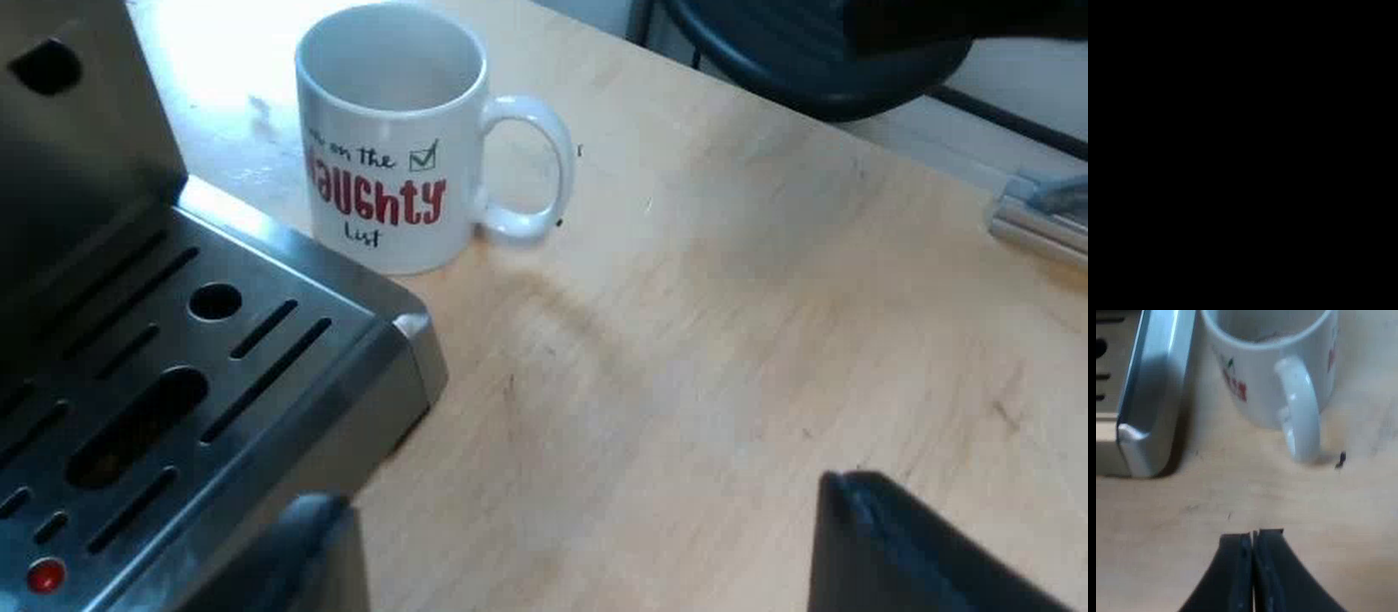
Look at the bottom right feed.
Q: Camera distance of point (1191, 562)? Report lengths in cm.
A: Estimated at 30.5 centimetres.
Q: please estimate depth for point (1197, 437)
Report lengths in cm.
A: The camera is 34.7 centimetres from point (1197, 437).
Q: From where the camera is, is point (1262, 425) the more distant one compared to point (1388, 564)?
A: yep
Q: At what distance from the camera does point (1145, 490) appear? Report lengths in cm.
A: Close to 33.3 centimetres.
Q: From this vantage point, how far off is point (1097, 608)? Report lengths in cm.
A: The camera is 30.0 centimetres from point (1097, 608).
